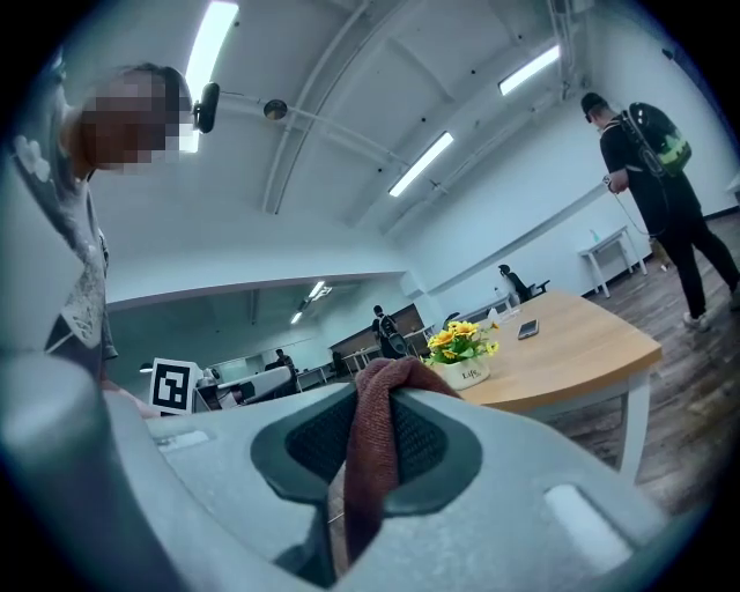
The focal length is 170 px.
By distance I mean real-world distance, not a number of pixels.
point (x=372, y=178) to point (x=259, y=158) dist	1.83 m
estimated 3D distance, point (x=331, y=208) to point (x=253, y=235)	1.52 m
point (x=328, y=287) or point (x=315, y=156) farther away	point (x=328, y=287)
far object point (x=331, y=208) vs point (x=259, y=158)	point (x=331, y=208)
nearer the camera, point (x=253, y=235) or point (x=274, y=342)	point (x=253, y=235)
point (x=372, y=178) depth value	2.73 m
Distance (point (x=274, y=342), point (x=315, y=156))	5.48 m
